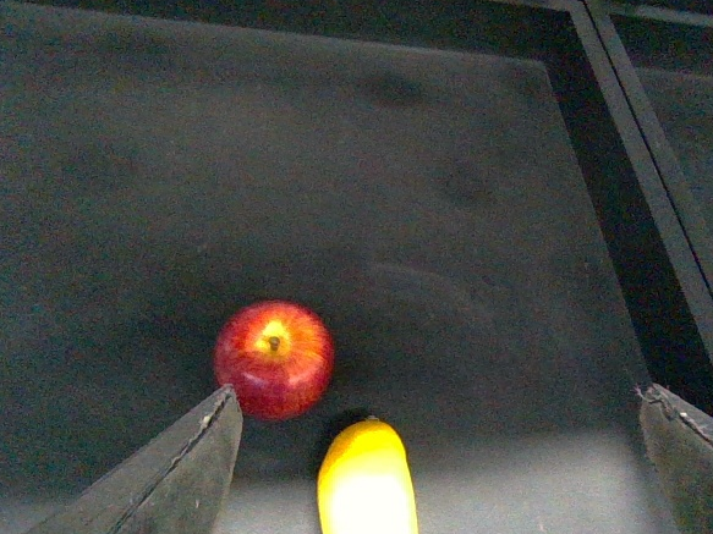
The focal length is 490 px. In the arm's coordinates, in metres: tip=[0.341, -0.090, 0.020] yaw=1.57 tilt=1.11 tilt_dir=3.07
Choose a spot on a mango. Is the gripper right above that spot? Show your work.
Mango: at (368, 504)
Spot straight below the gripper: (347, 528)
Offset right in the image ≈ 0.012 m
Offset up in the image ≈ 0.013 m
Image right, in the arm's axes = (cos(yaw), sin(yaw)) = (cos(1.57), sin(1.57)) = (0.001, 1.000)
Image up, in the arm's axes = (-sin(yaw), cos(yaw)) = (-1.000, 0.001)
Move = offset right · image right + offset up · image up = 0.012 · (0.001, 1.000) + 0.013 · (-1.000, 0.001) = (-0.013, 0.012) m
Target = tip + move = (0.341, -0.090) + (-0.013, 0.012) = (0.328, -0.078) m
Length of the move = √((-0.013)² + 0.012²) = 0.018 m
Lined up (within 0.02 m)? 0.018 < 0.02, so yes
